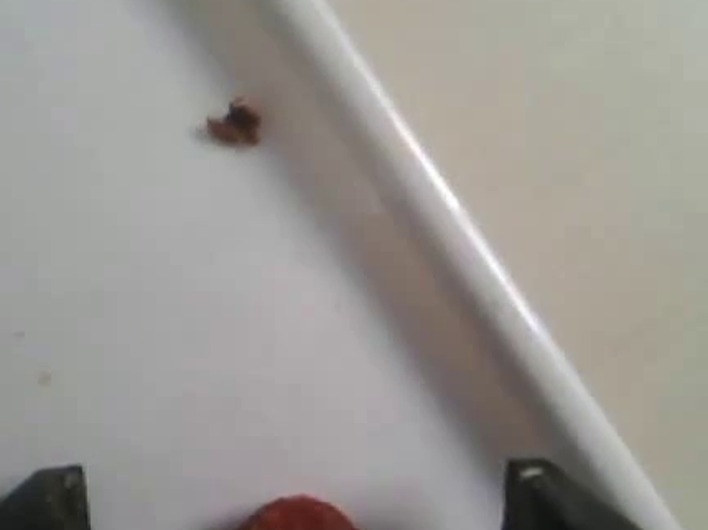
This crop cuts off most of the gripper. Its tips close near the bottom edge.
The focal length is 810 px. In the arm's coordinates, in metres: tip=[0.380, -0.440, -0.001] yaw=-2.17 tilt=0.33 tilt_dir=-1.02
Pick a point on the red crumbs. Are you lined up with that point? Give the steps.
Red crumbs: at (236, 122)
Where the gripper would land: (296, 523)
Error right in the picture ≈ -0.008 m
Error up in the picture ≈ 0.061 m
Picture right, in the arm's axes = (cos(yaw), sin(yaw)) = (cos(-2.17), sin(-2.17)) = (-0.564, -0.826)
Picture up, in the arm's axes = (-sin(yaw), cos(yaw)) = (0.826, -0.564)
Move = error right · picture right + error up · picture up = -0.008 · (-0.564, -0.826) + 0.061 · (0.826, -0.564) = (0.055, -0.028) m
Target = tip + move = (0.380, -0.440) + (0.055, -0.028) = (0.435, -0.468) m
Length of the move = √(0.055² + (-0.028)²) = 0.062 m
Lined up (within 0.02 m)? 0.062 ≥ 0.02, so no
